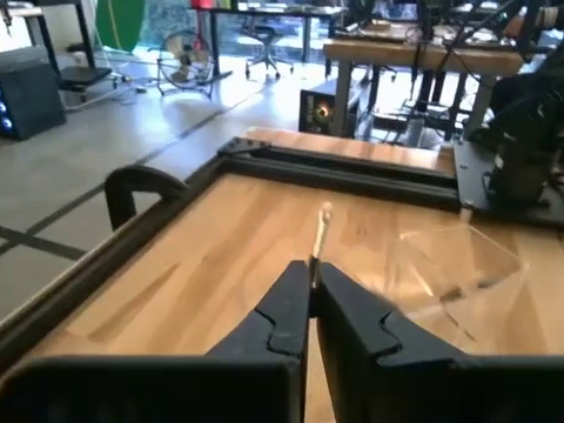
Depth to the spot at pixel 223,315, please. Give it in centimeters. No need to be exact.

31

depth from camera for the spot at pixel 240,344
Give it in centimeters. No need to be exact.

6

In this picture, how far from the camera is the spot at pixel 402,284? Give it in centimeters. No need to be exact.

34

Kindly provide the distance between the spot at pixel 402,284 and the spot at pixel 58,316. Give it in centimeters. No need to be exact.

29

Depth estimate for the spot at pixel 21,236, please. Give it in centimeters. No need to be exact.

179

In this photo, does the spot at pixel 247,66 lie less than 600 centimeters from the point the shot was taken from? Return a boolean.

true

